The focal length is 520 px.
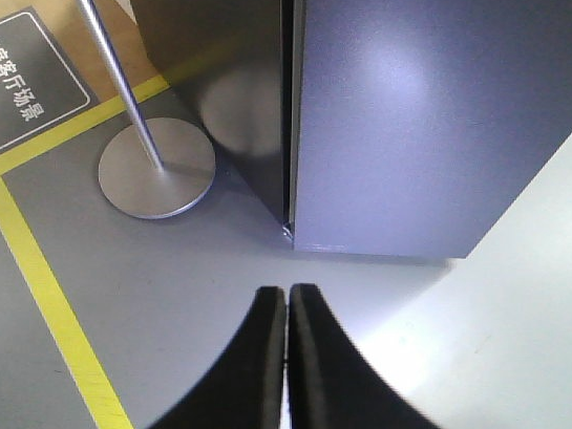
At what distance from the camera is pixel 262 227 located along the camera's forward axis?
1.171 meters

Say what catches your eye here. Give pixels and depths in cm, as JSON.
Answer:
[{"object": "door", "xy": [435, 88], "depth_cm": 60.4}]

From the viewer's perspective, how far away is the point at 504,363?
103.0 cm

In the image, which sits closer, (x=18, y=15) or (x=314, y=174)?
(x=314, y=174)

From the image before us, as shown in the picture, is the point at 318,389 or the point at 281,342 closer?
the point at 318,389

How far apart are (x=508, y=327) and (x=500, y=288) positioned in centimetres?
7.9

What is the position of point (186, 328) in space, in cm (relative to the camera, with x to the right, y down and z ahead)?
(-20.6, 23.5, 108.1)

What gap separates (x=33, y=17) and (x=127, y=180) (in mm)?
630

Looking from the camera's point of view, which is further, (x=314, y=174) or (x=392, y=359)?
(x=392, y=359)

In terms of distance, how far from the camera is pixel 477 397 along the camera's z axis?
1010 millimetres

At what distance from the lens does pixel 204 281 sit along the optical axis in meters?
1.120

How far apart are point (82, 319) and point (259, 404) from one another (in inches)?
44.03

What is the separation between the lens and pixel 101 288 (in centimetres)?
111.6

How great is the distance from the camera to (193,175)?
46.97 inches

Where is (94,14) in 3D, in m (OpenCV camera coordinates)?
(-0.279, -0.293, 0.738)

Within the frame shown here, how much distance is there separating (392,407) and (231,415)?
21 millimetres

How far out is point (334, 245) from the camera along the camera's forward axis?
107.3cm

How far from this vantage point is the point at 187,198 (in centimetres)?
116.8
